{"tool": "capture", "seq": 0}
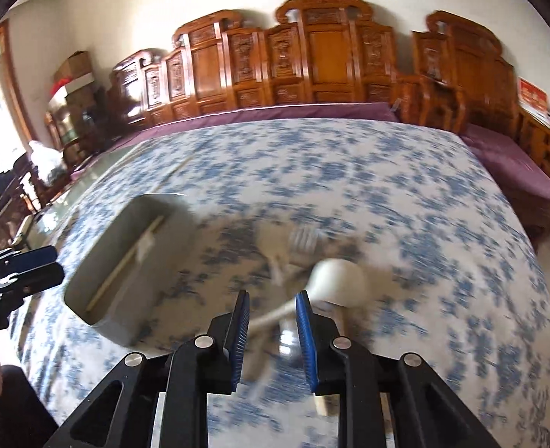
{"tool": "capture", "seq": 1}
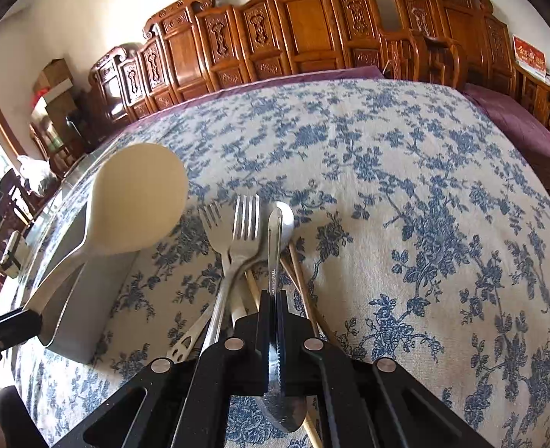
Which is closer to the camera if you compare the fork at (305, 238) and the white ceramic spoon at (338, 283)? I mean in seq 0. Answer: The white ceramic spoon.
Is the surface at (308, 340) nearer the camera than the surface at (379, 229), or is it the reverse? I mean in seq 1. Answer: Looks like the surface at (308, 340).
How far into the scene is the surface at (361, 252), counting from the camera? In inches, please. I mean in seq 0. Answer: Depth: 9.9 inches.
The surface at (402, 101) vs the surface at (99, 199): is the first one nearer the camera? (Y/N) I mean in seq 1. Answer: N
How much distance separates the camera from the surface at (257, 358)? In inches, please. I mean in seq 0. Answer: That's 7.2 inches.
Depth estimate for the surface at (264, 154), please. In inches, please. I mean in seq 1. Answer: 11.7 inches from the camera.
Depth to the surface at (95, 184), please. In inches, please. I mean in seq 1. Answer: I'd estimate 3.4 inches.
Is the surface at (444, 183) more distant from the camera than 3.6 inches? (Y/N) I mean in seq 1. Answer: Y
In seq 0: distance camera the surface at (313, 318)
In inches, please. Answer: Its depth is about 3.7 inches.
